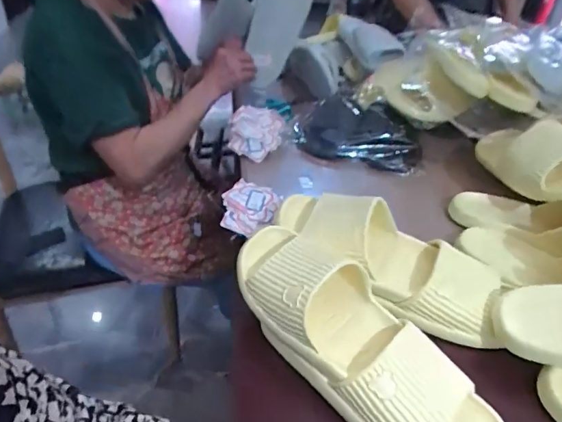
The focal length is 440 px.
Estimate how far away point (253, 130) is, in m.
0.799
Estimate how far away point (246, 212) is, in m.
0.648
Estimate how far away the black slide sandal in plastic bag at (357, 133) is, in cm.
85.7
